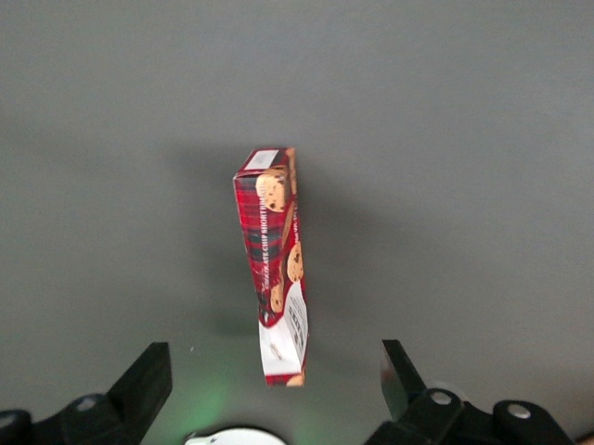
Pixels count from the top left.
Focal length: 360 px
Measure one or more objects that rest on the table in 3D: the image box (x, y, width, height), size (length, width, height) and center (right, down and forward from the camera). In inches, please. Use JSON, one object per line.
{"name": "red cookie box", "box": [234, 147, 74, 240], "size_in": [9.2, 1.8, 3.5], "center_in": [-0.7, 1.9, 14.2]}

